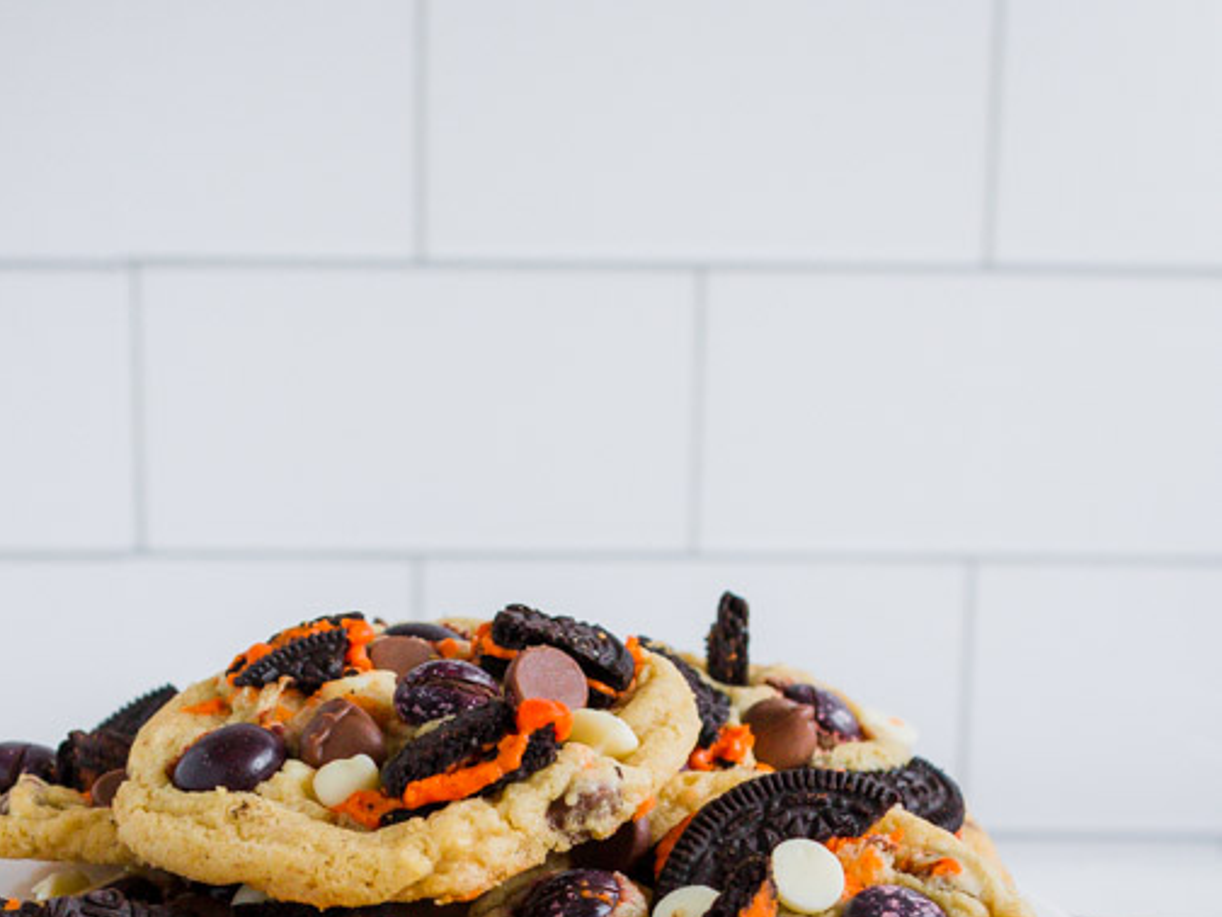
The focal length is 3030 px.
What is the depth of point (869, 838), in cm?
47.0
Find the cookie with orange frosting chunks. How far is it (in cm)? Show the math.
Location: (401, 755)
Endpoints: (115, 804), (692, 712)
Apparent size = sqrt((692 - 115)^2 + (804 - 712)^2) = 584 px
Actual size ≈ 9.0 cm
Distance = focal length * actual size / apparent size = 3030 * 9.0 / 584 = 46.7 cm
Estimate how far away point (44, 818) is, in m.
0.504
